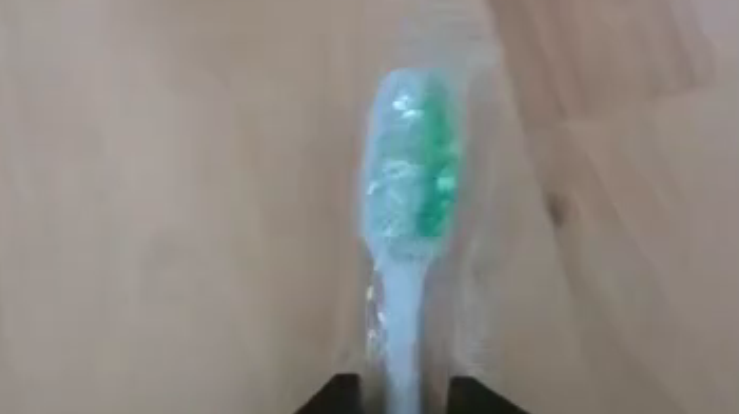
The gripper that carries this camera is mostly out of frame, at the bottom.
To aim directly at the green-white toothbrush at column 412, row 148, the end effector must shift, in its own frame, up.
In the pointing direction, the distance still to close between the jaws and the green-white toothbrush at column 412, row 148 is 2.2 cm.
